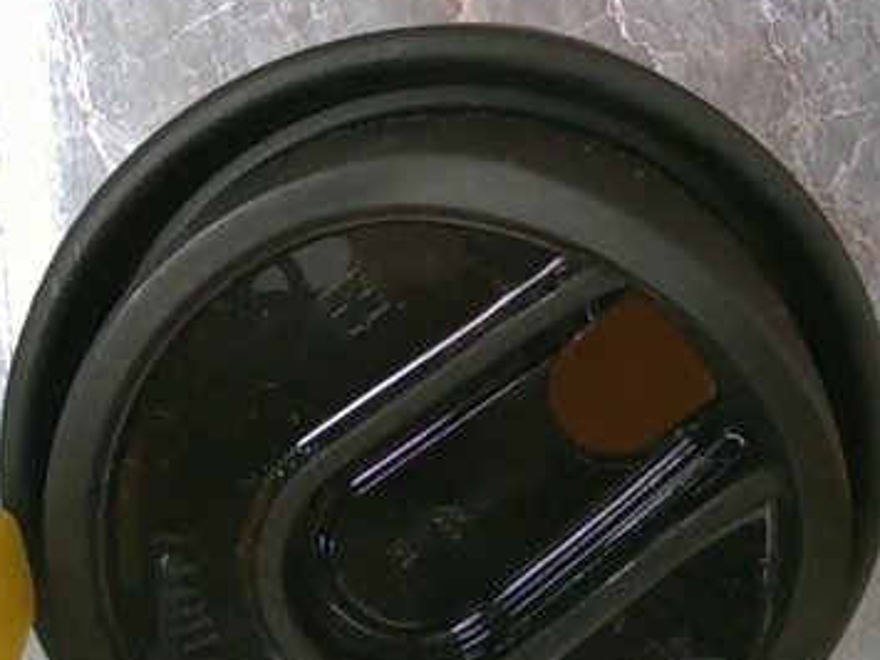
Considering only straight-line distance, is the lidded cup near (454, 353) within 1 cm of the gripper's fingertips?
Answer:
no
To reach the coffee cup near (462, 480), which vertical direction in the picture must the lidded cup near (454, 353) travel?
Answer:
down
